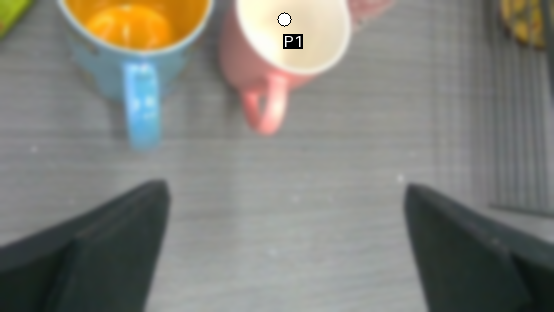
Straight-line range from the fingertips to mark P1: 21.2 centimeters.
